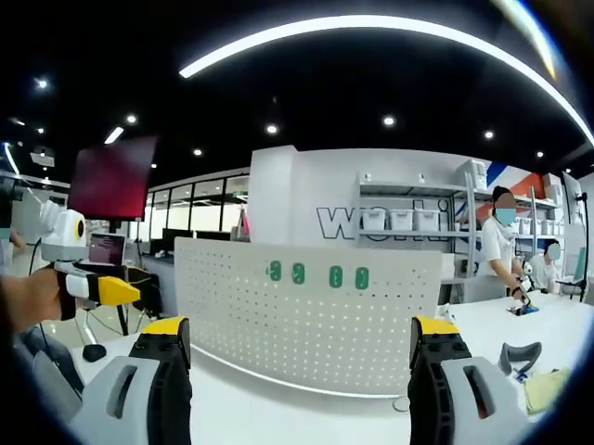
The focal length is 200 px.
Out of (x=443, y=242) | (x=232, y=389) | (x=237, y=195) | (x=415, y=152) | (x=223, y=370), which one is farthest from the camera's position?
(x=237, y=195)

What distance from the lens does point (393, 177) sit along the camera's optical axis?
258.2 cm

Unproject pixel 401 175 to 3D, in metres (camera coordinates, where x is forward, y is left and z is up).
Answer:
(2.550, -1.494, 0.796)

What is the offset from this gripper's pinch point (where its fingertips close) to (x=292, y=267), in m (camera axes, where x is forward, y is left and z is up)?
(0.277, 0.026, -0.024)

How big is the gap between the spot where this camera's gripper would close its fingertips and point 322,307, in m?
0.276

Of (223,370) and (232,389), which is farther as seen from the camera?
(223,370)

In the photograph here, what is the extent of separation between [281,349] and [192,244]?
0.374 m

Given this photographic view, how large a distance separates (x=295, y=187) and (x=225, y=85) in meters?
1.894

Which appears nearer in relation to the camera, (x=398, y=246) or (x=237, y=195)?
(x=398, y=246)

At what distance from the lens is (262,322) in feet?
1.384

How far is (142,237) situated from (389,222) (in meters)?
6.829

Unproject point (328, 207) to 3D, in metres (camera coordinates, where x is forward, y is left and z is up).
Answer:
(2.847, -0.410, 0.327)

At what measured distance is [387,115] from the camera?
2303mm

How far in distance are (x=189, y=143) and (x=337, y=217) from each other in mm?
3361

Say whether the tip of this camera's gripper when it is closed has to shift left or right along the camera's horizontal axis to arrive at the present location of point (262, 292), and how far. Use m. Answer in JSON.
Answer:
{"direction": "left", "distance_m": 0.097}

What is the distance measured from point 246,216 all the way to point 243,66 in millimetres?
2188

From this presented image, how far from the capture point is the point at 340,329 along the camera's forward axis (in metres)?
0.366

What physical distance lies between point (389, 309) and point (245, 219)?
8.868 feet

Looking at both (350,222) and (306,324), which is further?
(350,222)

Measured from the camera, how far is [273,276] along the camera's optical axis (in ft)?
1.370

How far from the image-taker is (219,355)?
1.524ft

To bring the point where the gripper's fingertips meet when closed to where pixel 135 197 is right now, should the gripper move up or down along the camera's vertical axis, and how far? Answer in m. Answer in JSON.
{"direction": "up", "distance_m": 0.175}

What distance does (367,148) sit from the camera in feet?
8.950

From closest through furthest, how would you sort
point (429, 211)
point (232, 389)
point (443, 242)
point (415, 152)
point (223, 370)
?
point (232, 389)
point (223, 370)
point (429, 211)
point (443, 242)
point (415, 152)

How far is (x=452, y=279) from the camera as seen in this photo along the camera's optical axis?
1.724m

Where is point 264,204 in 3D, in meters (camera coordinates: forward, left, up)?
(2.870, 0.534, 0.374)

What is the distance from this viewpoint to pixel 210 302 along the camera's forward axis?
476mm
